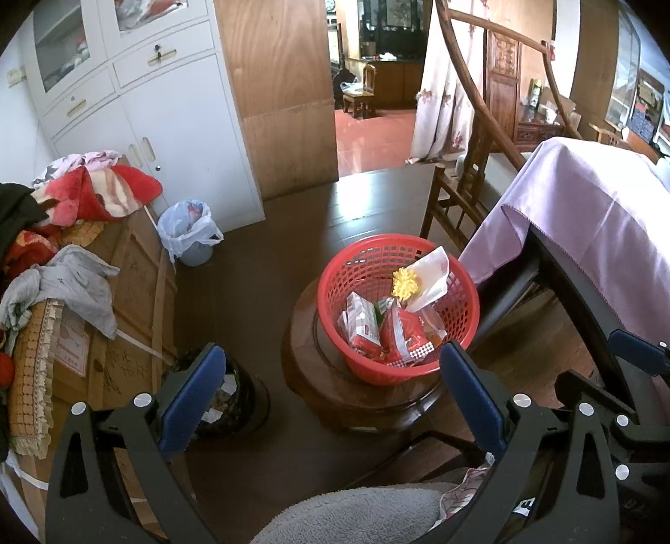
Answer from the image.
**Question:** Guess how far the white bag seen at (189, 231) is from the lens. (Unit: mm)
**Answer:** The z-distance from the camera to the white bag seen at (189, 231) is 969 mm.

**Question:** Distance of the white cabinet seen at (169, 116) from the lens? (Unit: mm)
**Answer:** Looking through the camera, the white cabinet seen at (169, 116) is about 737 mm away.

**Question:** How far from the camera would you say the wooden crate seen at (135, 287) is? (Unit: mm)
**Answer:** The wooden crate seen at (135, 287) has a depth from the camera of 691 mm.

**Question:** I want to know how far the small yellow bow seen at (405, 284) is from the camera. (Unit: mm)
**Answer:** Looking through the camera, the small yellow bow seen at (405, 284) is about 374 mm away.

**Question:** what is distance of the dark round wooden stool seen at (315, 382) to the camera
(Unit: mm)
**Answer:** The scene depth at the dark round wooden stool seen at (315, 382) is 432 mm.

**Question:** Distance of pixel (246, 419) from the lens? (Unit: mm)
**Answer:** The distance between the camera and pixel (246, 419) comes out to 644 mm.

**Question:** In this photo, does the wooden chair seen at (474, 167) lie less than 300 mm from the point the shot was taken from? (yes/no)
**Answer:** No.

